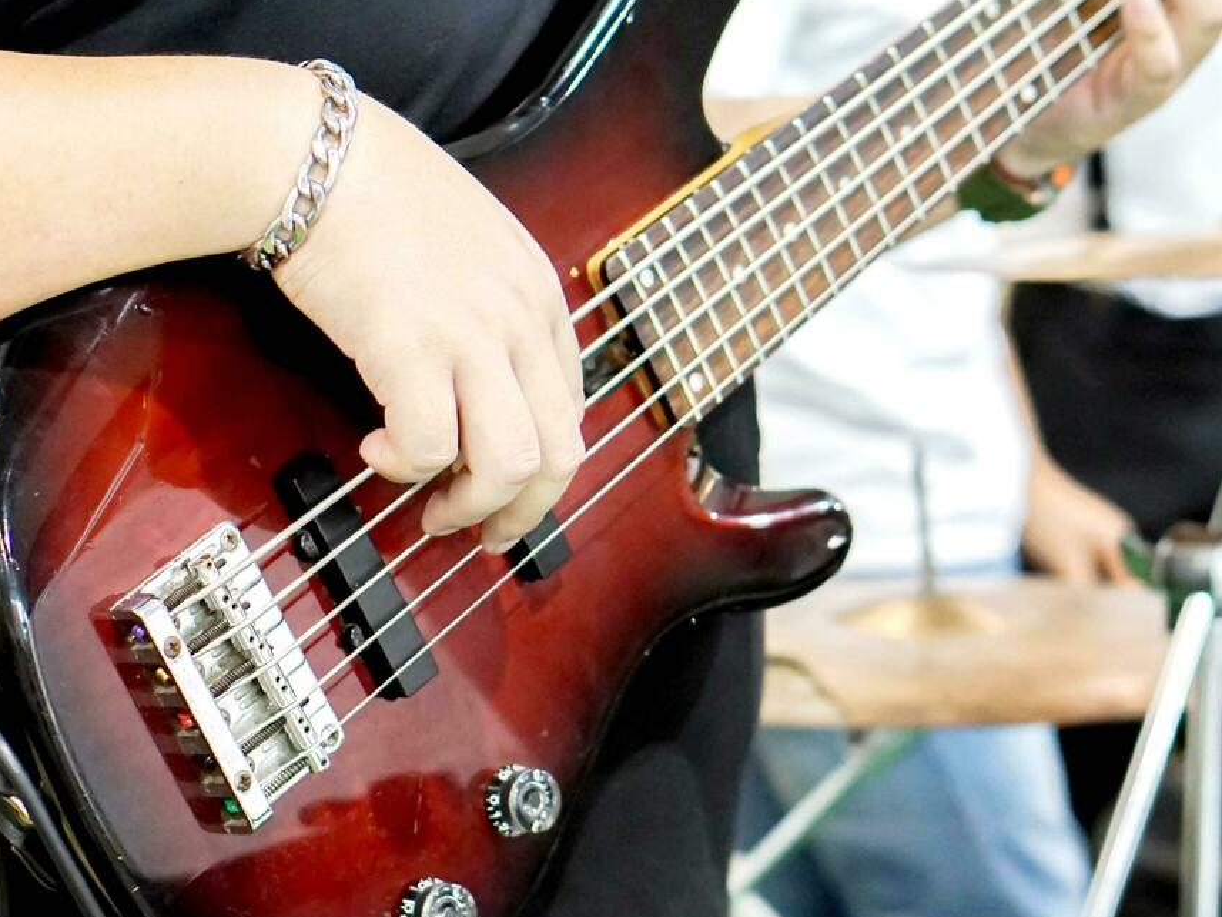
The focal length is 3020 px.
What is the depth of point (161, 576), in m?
0.974
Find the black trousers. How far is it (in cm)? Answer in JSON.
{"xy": [1174, 469], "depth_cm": 244.2}
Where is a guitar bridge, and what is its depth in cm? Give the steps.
Position in the image: (228, 678)
Endpoints: (180, 554), (274, 807)
Size in pixels = sqrt((274 - 180)^2 + (807 - 554)^2) = 270 px
True size ≈ 8.9 cm
Distance from the camera = focal length * true size / size in pixels = 3020 * 8.9 / 270 = 99.5 cm
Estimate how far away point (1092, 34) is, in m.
1.340
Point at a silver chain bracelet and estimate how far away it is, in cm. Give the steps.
Position in the image: (312, 170)
Endpoints: (273, 271), (348, 72)
Size in pixels = sqrt((348 - 273)^2 + (271 - 72)^2) = 213 px
True size ≈ 6.8 cm
Distance from the camera = focal length * true size / size in pixels = 3020 * 6.8 / 213 = 96.4 cm
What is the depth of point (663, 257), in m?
1.124
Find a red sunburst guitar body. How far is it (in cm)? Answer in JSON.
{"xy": [238, 437], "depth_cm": 100.5}
